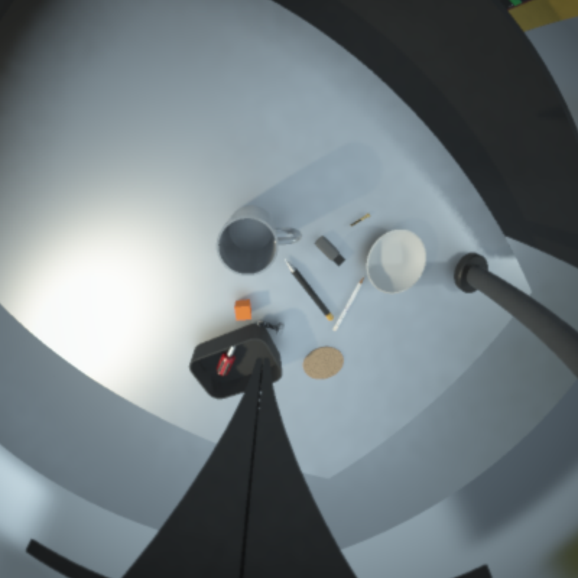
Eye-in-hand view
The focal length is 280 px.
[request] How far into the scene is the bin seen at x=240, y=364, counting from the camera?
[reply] Around 55.1 cm.
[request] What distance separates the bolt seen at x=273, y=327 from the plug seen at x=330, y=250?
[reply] Around 17.2 cm.
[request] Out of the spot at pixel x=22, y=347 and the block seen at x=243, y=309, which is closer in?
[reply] The block seen at x=243, y=309.
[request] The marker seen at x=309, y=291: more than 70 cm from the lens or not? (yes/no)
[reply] No.
